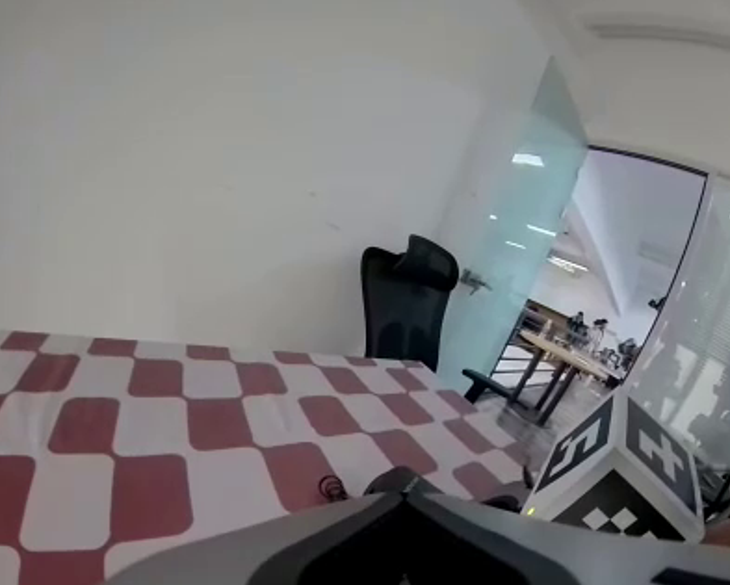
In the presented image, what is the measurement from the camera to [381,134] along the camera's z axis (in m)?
1.032

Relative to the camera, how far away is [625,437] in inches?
3.07

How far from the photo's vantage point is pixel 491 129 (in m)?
1.261

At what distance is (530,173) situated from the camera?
4.866 feet

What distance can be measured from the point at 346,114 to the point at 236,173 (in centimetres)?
41.7

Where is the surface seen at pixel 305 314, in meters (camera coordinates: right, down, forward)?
(-0.232, 0.083, 1.098)

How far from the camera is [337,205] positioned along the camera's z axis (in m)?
1.042

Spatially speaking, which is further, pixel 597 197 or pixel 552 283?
pixel 552 283

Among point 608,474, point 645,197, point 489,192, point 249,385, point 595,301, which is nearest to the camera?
point 608,474

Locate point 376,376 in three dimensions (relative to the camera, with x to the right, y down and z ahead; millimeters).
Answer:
(19, 155, 506)

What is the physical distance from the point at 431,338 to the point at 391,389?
0.831 m

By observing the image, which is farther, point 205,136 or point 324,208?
point 324,208

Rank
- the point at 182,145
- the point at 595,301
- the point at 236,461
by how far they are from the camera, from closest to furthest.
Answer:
1. the point at 236,461
2. the point at 182,145
3. the point at 595,301

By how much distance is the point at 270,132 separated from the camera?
0.845m

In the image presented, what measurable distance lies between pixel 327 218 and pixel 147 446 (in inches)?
36.54

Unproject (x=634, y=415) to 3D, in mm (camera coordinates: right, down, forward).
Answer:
(136, 56, 95)

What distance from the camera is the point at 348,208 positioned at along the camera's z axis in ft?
3.505

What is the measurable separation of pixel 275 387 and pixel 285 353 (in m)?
0.111

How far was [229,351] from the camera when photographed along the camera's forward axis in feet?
1.391

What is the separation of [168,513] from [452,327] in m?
1.545

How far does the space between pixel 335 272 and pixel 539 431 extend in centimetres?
252.5

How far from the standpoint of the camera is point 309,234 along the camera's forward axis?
3.349ft

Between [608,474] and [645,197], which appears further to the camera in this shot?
[645,197]
